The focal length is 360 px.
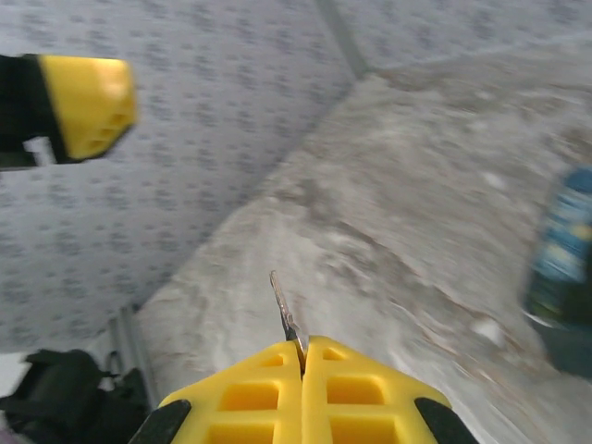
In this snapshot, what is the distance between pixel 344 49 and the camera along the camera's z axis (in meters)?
0.82

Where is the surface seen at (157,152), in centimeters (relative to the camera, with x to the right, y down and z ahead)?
(-26.6, -13.4, 68.6)

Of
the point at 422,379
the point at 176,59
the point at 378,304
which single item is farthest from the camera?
the point at 176,59

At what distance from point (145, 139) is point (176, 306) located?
31.3cm

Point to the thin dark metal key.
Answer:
(287,310)

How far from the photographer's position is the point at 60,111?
7.31 inches

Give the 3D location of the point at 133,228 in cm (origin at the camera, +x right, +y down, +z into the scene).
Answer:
(-31.7, 1.3, 69.7)

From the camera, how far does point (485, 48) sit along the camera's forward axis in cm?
60.0

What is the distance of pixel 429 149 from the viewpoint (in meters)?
0.50

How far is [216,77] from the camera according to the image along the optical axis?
0.71 m

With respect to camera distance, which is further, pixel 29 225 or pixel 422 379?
pixel 29 225

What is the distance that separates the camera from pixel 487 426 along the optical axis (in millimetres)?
250

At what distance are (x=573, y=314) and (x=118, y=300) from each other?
733mm

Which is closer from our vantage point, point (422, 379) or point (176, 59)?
point (422, 379)

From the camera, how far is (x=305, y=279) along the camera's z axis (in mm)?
464

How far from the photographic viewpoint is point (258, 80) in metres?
0.75

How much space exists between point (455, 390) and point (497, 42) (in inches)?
21.93

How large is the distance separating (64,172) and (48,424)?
41.5 cm
